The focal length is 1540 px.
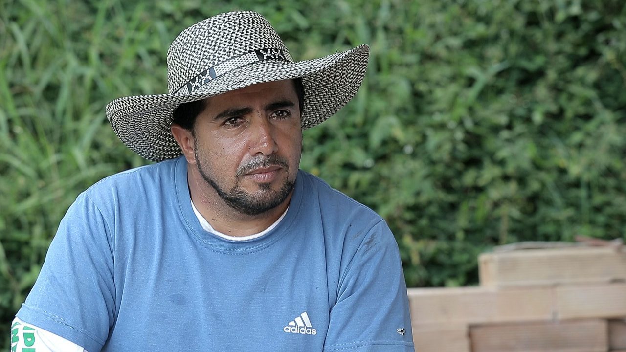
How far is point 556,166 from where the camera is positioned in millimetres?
8734

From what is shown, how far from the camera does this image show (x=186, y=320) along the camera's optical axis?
429 cm

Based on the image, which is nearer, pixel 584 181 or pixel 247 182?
pixel 247 182

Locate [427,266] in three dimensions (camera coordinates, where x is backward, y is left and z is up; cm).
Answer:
(-845, -63, -50)

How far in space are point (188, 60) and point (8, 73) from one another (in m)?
4.40

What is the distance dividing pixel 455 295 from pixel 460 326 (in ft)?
0.43

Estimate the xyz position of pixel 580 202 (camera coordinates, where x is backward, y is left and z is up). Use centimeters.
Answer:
(-870, -151, -15)

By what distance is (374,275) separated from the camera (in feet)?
14.6

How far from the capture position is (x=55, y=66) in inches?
349

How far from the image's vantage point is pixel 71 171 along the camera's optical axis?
825 centimetres

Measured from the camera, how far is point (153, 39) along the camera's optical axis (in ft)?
29.9

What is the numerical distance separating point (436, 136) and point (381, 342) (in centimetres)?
437

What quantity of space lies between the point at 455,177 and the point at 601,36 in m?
1.32

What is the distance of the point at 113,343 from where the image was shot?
4277 mm

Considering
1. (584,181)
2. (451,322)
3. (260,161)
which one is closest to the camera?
(260,161)

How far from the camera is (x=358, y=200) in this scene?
8.45 m

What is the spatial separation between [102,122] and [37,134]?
0.37 meters

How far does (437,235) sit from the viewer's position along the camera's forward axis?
8.51m

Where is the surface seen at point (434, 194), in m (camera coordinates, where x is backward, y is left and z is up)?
(-8.37, -0.66, -0.10)

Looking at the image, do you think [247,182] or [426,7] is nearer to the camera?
[247,182]

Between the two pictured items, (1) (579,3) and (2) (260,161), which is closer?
(2) (260,161)

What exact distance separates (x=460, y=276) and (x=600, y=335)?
6.28 ft

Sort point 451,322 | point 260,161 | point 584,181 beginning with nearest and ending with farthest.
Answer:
point 260,161 → point 451,322 → point 584,181
